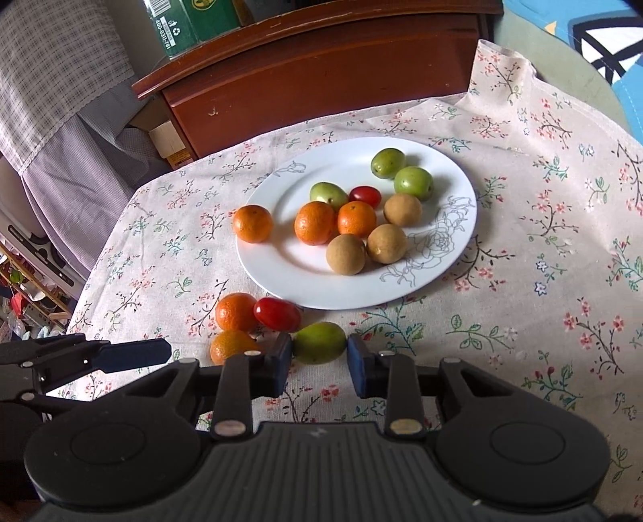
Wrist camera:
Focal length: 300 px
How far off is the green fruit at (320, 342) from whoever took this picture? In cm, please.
13.8
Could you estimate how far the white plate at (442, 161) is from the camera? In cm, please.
24.5
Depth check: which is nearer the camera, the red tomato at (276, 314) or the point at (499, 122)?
red tomato at (276, 314)
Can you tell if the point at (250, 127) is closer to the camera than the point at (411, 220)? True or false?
False.
